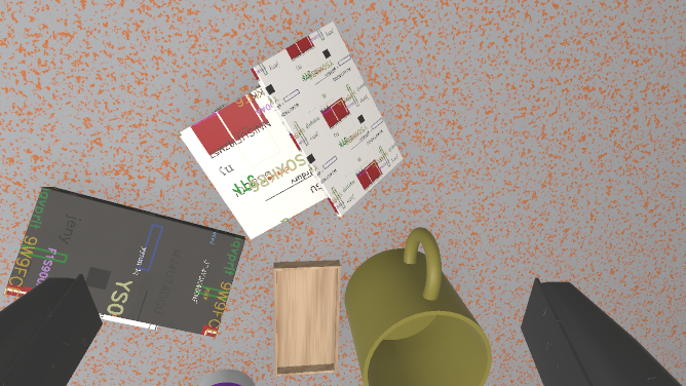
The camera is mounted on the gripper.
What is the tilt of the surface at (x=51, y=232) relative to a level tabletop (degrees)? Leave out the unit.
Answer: 19
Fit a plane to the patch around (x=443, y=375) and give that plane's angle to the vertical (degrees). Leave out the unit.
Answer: 0
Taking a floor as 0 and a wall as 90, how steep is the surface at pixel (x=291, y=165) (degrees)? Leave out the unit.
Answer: 0
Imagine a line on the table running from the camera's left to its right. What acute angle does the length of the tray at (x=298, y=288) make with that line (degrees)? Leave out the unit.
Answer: 88
